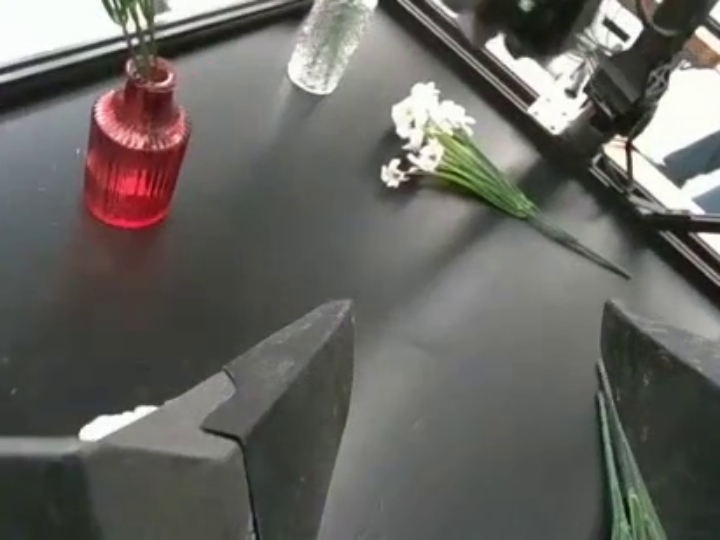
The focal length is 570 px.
| forward gap from the jaw tips along the tool axis to the red vase @ (140, 123) | 10.4 inches |
| L/R offset from the jaws to the red vase @ (140, 123) | Left 7.8 inches |
